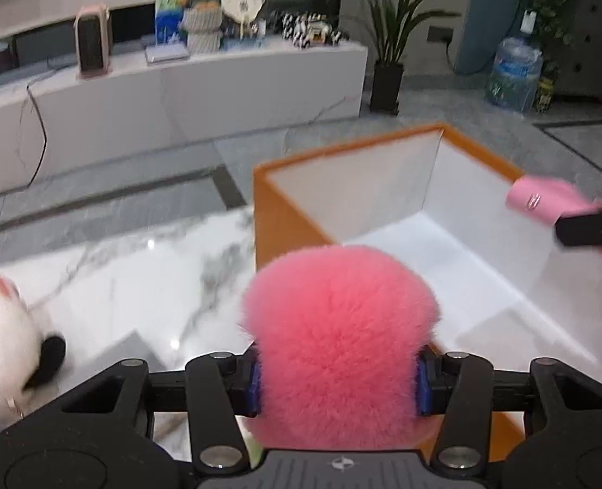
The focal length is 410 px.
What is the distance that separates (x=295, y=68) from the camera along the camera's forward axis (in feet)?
4.474

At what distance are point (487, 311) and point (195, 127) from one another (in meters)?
1.238

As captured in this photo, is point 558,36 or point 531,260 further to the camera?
point 558,36

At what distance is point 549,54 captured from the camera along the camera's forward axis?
1795 millimetres

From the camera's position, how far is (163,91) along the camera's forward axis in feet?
3.994

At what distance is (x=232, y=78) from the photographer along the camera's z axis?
1295 mm

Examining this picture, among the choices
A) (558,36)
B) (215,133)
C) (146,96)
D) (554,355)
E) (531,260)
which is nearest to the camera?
(554,355)

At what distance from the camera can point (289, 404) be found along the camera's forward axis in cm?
11.2

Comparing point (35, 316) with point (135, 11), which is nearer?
point (35, 316)

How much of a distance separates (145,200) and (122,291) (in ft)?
2.814

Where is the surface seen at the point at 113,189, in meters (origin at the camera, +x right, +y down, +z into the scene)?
(-0.588, -0.169, 1.170)

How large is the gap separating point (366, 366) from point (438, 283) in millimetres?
279

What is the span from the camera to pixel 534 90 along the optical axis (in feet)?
5.840

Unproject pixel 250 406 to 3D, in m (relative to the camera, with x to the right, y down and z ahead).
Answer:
(-0.014, 0.044, 0.103)

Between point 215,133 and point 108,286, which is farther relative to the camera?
point 215,133

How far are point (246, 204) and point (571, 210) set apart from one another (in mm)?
1004

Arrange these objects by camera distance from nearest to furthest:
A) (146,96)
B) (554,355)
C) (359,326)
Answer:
1. (359,326)
2. (554,355)
3. (146,96)

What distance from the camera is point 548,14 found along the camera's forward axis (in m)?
1.666

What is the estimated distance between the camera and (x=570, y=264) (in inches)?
11.74

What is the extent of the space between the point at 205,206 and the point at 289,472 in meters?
1.108

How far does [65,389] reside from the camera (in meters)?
0.250

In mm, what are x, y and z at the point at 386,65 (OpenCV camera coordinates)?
(342, -744, 1548)

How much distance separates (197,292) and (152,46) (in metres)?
1.317
